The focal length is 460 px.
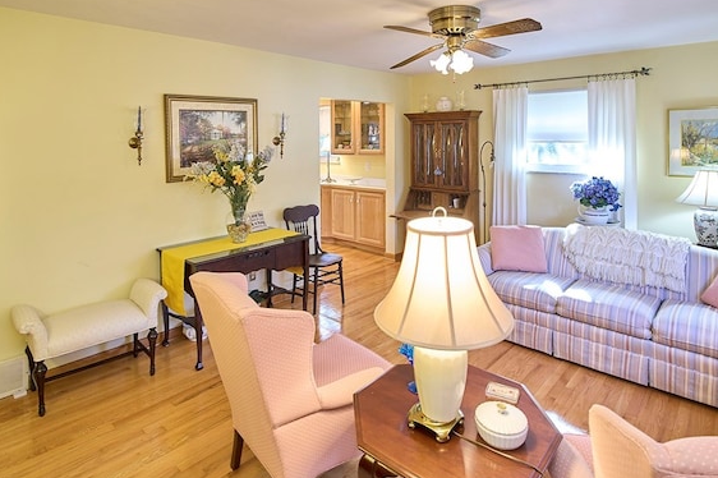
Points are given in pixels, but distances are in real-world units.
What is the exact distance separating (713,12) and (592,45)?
3.69 feet

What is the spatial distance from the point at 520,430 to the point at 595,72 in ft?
14.3

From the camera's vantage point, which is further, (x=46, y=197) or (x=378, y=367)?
(x=46, y=197)

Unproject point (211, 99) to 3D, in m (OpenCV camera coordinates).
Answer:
(-1.29, -1.22, 4.00)

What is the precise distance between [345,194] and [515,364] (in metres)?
4.18

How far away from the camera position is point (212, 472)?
7.73 feet

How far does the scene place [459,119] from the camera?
5.60m

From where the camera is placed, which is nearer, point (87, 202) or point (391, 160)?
point (87, 202)

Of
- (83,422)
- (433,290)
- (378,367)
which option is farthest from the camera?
(83,422)

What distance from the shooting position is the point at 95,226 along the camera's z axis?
3.46 meters

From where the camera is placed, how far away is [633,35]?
148 inches

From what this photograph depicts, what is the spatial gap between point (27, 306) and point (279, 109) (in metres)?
2.70

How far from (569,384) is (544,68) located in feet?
11.3

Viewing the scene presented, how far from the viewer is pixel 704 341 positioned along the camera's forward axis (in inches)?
111

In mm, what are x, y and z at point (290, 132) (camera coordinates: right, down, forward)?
(-705, -1102, 4733)

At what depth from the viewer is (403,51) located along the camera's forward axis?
4397 millimetres

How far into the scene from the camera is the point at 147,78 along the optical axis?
3.62m

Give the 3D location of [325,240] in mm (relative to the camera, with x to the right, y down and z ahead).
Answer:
(-554, 29, 7522)

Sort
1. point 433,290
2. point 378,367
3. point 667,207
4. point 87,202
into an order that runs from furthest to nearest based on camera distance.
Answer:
point 667,207
point 87,202
point 378,367
point 433,290

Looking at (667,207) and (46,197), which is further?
(667,207)

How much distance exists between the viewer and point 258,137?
446cm

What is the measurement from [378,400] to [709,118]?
13.5ft

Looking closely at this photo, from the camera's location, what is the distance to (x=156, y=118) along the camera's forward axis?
3705mm
